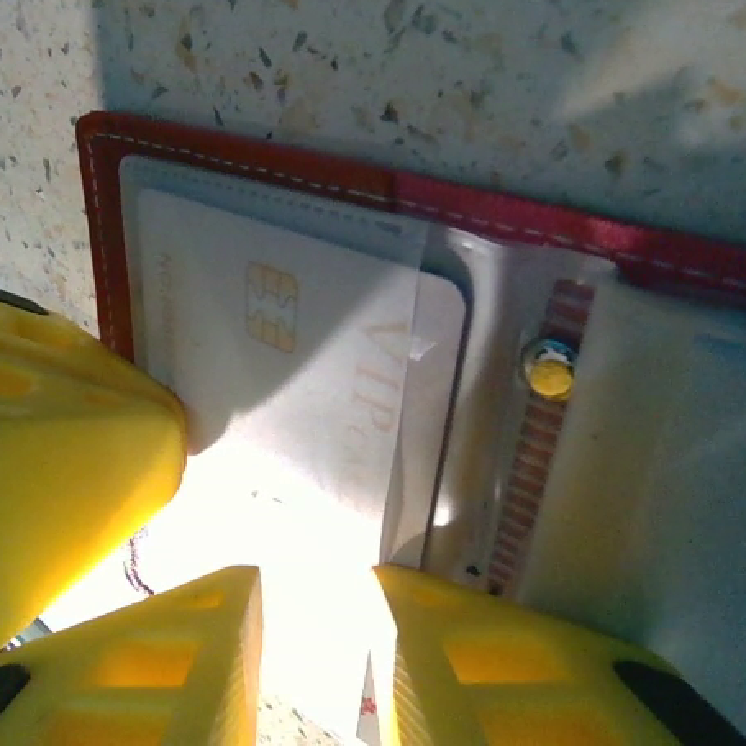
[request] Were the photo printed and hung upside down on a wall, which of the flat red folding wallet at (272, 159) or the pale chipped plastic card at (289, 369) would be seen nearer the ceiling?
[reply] the pale chipped plastic card
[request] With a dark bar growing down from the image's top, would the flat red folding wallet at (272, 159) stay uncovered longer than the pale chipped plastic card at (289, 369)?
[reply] no
